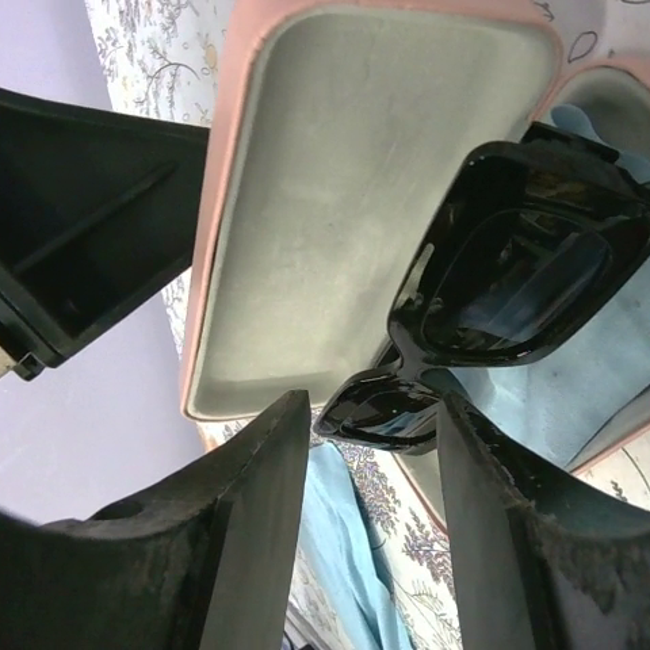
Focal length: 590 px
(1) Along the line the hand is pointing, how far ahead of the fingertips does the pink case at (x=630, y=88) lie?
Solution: 37 mm.
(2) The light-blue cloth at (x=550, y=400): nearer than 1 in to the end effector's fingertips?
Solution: Nope.
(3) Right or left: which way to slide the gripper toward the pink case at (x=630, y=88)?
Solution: Right.
